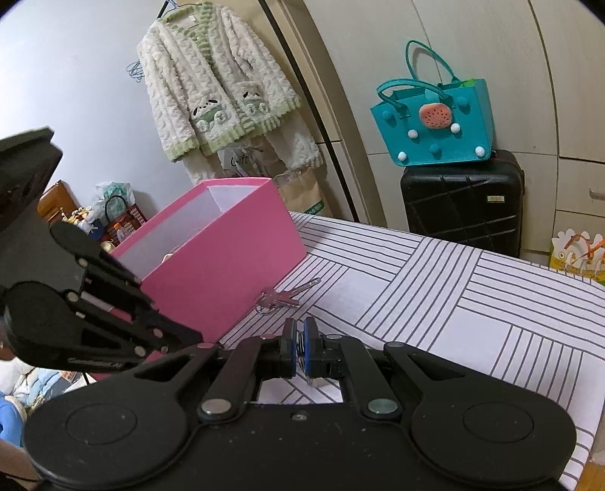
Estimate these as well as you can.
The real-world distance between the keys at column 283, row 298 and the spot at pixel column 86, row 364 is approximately 22.2 centimeters.
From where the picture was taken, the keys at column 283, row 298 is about 30.7 centimeters away.
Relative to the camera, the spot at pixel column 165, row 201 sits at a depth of 146.5 centimeters.
